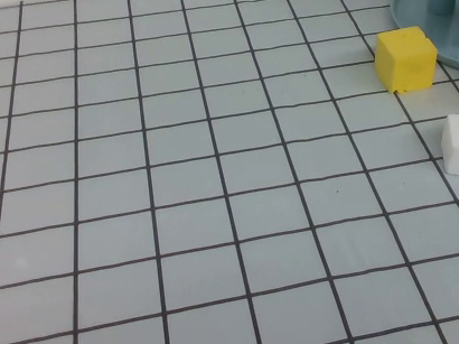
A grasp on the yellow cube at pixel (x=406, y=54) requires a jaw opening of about 0.046 m.
